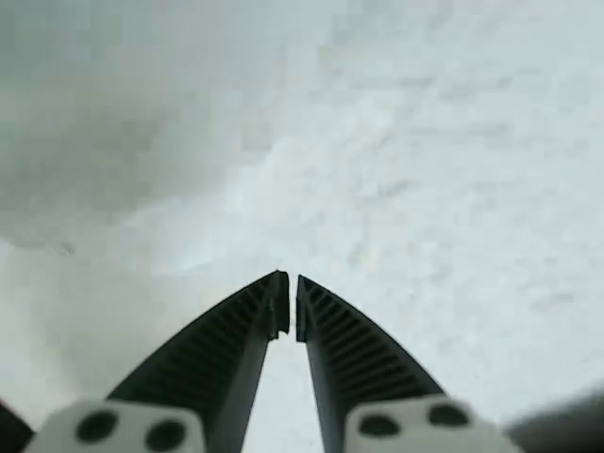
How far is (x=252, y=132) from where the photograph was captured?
16.7 cm

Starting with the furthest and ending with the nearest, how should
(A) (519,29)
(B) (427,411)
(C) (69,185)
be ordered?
(C) (69,185) → (A) (519,29) → (B) (427,411)

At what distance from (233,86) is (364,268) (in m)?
0.096

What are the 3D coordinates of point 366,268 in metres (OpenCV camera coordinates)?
(0.025, 0.019, 0.194)

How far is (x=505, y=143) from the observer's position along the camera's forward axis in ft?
0.546

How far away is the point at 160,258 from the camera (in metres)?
0.194

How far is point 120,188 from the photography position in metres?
0.179

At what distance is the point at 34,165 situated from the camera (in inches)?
6.91

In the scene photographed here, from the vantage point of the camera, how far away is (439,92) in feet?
0.518

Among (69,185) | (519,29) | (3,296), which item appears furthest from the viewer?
(3,296)

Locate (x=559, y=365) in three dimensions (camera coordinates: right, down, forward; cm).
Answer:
(12.6, 7.1, 21.8)

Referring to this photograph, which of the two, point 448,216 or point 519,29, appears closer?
point 519,29

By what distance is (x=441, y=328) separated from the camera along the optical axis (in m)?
0.209

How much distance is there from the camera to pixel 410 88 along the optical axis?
15.7cm

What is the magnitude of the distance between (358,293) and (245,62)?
111 mm

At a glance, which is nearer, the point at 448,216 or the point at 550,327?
the point at 448,216

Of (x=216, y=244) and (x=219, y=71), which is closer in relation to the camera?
(x=219, y=71)

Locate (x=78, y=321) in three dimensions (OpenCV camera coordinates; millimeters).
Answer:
(-115, 47, 211)

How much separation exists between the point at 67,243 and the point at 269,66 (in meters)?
0.121

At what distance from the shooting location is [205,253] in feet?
0.632

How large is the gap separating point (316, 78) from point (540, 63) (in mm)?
80

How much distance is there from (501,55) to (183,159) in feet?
0.412

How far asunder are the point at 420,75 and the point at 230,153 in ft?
0.256
